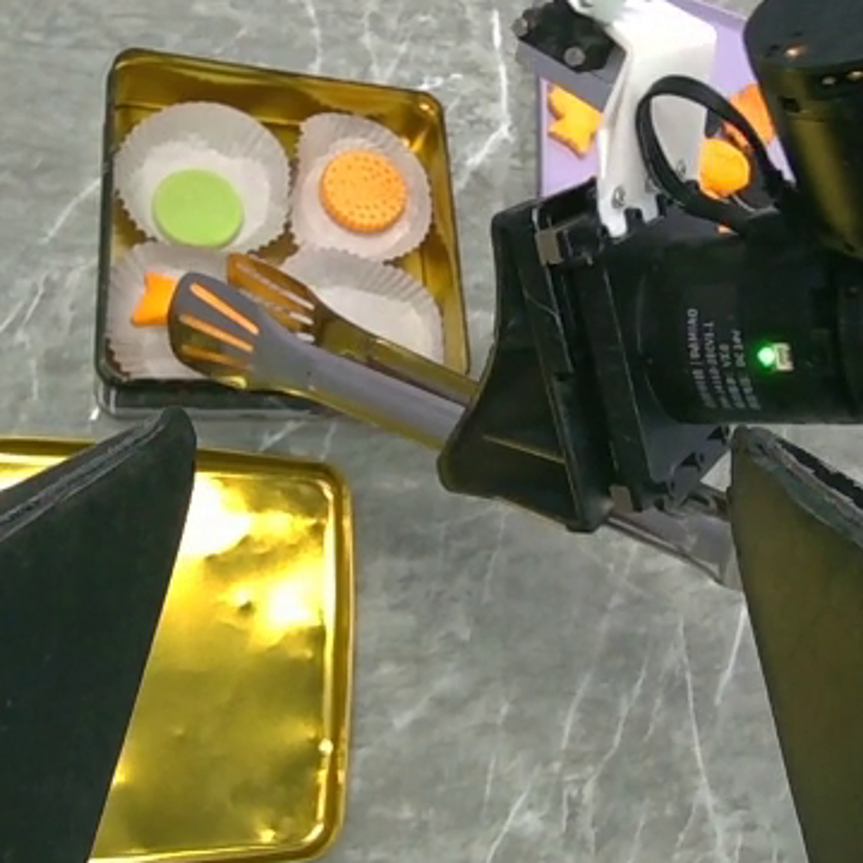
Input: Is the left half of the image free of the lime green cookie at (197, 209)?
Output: no
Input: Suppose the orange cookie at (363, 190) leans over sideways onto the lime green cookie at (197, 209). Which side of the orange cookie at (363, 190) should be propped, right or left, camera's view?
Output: left
